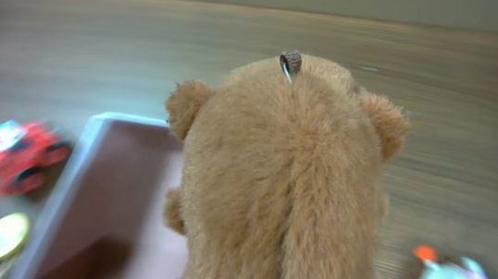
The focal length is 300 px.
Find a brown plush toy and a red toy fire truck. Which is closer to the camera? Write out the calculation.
Brown plush toy: pixel (290, 157), depth: about 6.9 cm
Red toy fire truck: pixel (30, 148), depth: about 37.7 cm
Depths: 6.9 < 37.7
Closer: brown plush toy
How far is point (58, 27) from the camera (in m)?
0.534
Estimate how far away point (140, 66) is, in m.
0.477
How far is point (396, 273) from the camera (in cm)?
32.0
